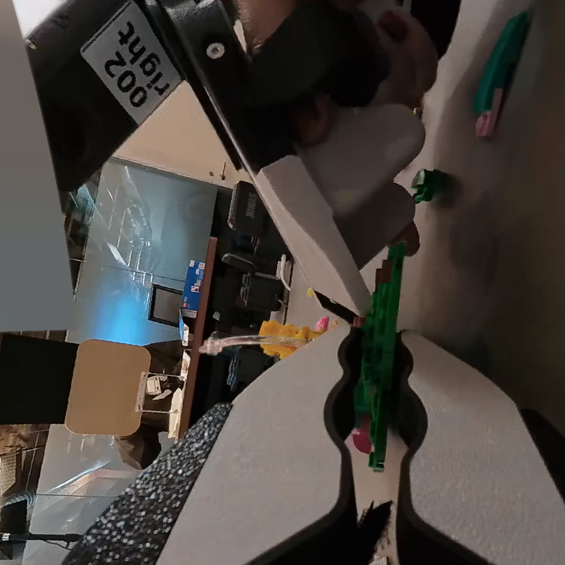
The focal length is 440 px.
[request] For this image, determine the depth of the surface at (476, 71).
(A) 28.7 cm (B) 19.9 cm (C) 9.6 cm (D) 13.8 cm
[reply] (B)
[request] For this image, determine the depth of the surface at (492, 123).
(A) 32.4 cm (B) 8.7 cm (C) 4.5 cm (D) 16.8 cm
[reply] (D)
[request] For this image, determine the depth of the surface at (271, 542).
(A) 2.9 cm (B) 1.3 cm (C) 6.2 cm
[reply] (C)
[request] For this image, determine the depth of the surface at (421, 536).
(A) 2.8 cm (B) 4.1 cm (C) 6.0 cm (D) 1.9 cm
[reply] (C)
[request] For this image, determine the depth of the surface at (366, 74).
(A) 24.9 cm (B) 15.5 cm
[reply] (B)
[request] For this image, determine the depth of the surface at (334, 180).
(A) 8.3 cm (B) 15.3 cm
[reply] (B)
